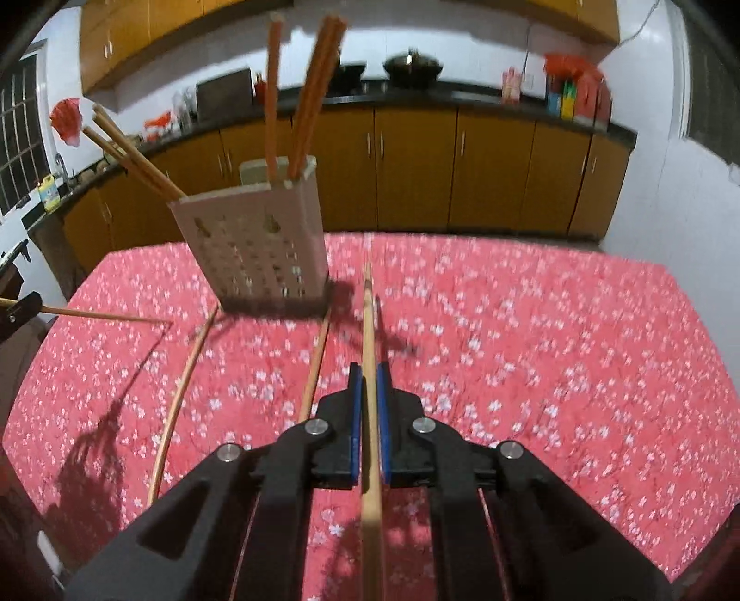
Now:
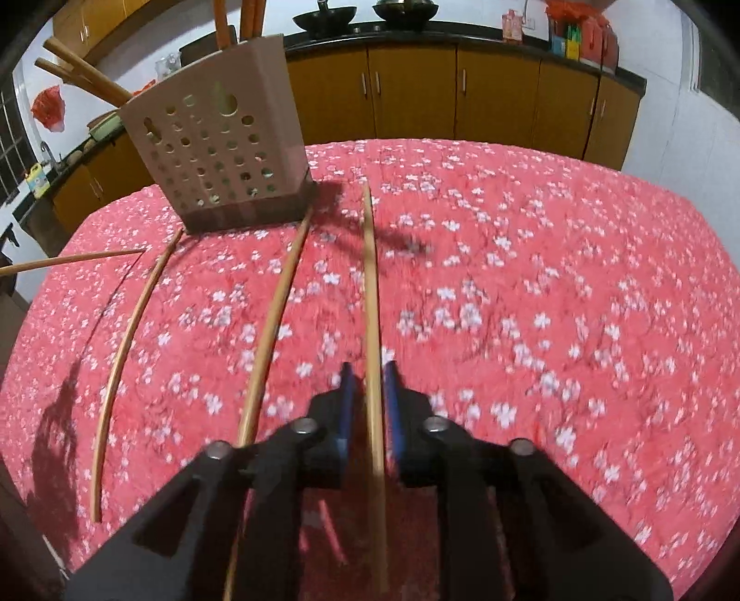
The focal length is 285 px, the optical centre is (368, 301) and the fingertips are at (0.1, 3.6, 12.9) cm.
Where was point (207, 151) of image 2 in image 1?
[249, 256]
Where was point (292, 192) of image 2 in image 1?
[317, 295]
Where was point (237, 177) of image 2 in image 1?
[273, 279]
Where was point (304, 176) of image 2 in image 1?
[325, 279]
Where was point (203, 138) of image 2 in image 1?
[247, 246]
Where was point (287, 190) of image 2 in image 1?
[313, 294]
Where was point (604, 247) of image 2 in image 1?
[559, 339]
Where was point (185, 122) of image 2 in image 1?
[233, 231]
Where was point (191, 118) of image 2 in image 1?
[239, 229]
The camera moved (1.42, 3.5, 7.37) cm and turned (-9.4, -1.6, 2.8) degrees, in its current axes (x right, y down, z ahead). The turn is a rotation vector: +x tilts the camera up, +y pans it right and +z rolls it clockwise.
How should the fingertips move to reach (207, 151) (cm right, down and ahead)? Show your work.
Match in image 1: (249, 256)
Lens distortion: too large to triangulate
Estimated depth ≈ 16.1 cm
Right of the camera ≈ -11.7 cm
Down from the camera ≈ -10.9 cm
Offset = (right, down, depth) − fingertips = (-11.7, -10.9, 16.1) − (0.1, 3.6, 12.9) = (-11.8, -14.5, 3.2) cm
Would the fingertips close on that exact spot? no
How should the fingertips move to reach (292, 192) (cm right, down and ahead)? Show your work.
Match in image 1: (317, 295)
Lens distortion: too large to triangulate
Estimated depth ≈ 19.9 cm
Right of the camera ≈ -5.7 cm
Down from the camera ≈ -8.3 cm
Offset = (right, down, depth) − fingertips = (-5.7, -8.3, 19.9) − (0.1, 3.6, 12.9) = (-5.8, -11.9, 7.0) cm
Would the fingertips close on that exact spot? no
